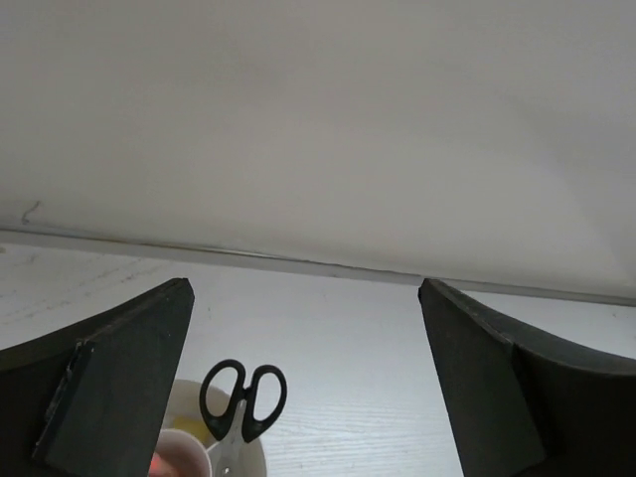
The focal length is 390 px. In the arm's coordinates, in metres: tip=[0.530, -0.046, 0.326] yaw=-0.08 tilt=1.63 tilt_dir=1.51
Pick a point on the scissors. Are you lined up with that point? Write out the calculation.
Scissors: pixel (243, 397)
Going straight down, the gripper lands at: (227, 439)
Gap right in the picture: about 0.006 m
Gap up in the picture: about 0.027 m
Picture right, in the arm's axes = (cos(yaw), sin(yaw)) = (cos(-0.08), sin(-0.08)) = (0.997, -0.080)
Picture up, in the arm's axes = (-sin(yaw), cos(yaw)) = (0.080, 0.997)
Move = gap right * picture right + gap up * picture up = 0.006 * (0.997, -0.080) + 0.027 * (0.080, 0.997) = (0.008, 0.026) m
Goal = tip + move = (0.530, -0.046) + (0.008, 0.026) = (0.538, -0.020) m
Length of the move = sqrt(0.008^2 + 0.026^2) = 0.027 m
Lined up (within 0.02 m)? 0.027 >= 0.02, so no
